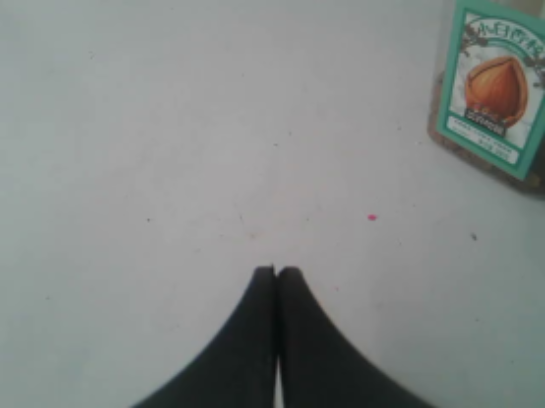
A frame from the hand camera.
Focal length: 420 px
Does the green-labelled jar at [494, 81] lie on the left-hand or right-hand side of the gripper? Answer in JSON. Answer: {"result": "right"}
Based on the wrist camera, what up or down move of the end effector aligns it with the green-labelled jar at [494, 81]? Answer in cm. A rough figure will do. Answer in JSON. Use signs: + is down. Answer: {"down_cm": -5}
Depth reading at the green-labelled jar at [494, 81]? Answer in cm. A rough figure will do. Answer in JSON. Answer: {"result_cm": 21}
